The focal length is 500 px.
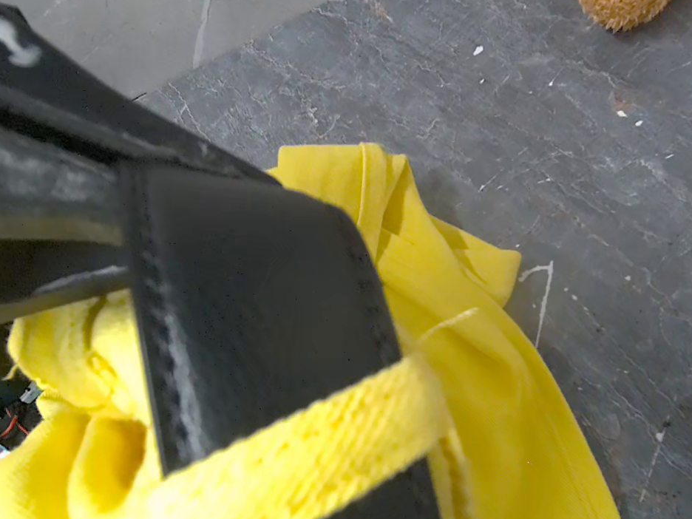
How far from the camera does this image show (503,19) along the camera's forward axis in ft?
1.472

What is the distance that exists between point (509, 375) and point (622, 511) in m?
0.089

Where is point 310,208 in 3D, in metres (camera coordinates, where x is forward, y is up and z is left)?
(0.083, 0.007, 0.006)

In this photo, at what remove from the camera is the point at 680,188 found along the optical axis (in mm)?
327

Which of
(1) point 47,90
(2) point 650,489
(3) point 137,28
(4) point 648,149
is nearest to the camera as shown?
(1) point 47,90

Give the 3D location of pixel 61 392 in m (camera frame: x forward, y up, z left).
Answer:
(0.118, -0.030, 0.067)

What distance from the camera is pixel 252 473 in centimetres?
5.9

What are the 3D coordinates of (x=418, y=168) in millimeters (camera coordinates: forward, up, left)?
(394, 62, -57)

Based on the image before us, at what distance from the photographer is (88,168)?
82mm

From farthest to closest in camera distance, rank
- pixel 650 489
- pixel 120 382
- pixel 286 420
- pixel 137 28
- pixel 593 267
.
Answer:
pixel 137 28 → pixel 593 267 → pixel 650 489 → pixel 120 382 → pixel 286 420

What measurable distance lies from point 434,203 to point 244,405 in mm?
327

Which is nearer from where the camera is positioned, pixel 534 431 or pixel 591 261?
pixel 534 431

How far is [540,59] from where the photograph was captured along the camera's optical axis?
0.415 meters

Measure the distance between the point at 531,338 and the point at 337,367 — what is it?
0.267 metres

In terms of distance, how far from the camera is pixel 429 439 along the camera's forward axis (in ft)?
0.226

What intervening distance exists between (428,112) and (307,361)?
0.380 metres

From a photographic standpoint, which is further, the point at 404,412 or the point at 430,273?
the point at 430,273

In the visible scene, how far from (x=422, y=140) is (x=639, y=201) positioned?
6.43 inches

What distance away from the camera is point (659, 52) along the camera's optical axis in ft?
1.267

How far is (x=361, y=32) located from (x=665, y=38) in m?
0.252

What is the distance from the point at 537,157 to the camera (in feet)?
1.215

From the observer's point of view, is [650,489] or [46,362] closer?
[46,362]

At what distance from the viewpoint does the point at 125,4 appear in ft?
1.803
